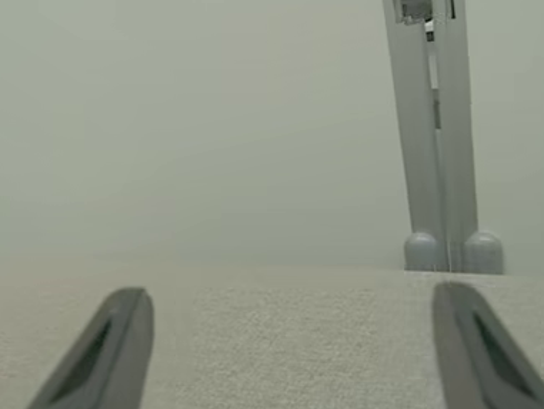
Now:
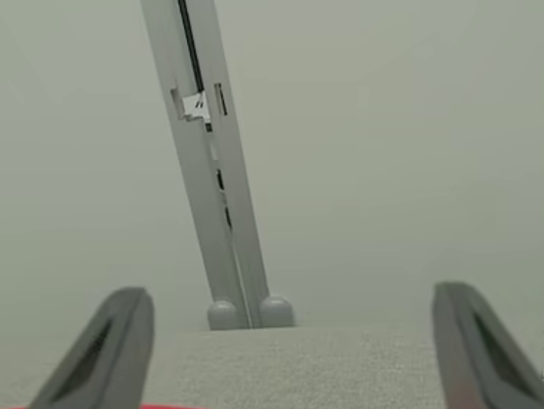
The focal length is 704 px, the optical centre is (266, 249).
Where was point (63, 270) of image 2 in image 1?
[252, 187]
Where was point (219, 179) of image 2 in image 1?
[435, 96]
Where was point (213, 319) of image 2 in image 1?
[409, 253]
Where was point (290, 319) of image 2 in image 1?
[498, 259]
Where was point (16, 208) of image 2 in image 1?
[208, 117]
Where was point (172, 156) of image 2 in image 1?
[384, 63]
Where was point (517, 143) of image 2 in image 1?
out of view
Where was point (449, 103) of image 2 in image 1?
out of view
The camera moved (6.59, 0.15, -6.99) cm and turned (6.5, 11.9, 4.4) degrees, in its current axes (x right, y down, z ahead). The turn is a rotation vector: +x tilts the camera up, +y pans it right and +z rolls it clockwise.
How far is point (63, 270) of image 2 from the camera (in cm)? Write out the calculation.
Same point in image 1: (252, 187)
Lens distortion: small
With the camera's turn undone = (252, 187) rotated by (-6.5, -11.9, -4.4) degrees = (101, 274)
Disparity in x = 101 - 63 = 38 px
Pixels from centre = 101 - 266 = -165 px
Depth = (focal length * move right - pixels from centre * move ahead) / disparity = (704 * 6.59 - (-165) * (-6.99)) / 38 = (4639.36 - 1153.35) / 38 = 3486.01 / 38 = 91.7 cm
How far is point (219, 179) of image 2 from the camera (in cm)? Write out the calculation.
Same point in image 1: (435, 96)
Lens distortion: small
With the camera's turn undone = (435, 96) rotated by (-6.5, -11.9, -4.4) degrees = (275, 175)
Disparity in x = 275 - 219 = 56 px
Pixels from centre = 275 - 266 = 9 px
Depth = (focal length * move right - pixels from centre * move ahead) / disparity = (704 * 6.59 - 9 * (-6.99)) / 56 = (4639.36 - (-62.91)) / 56 = 4702.27 / 56 = 84.0 cm
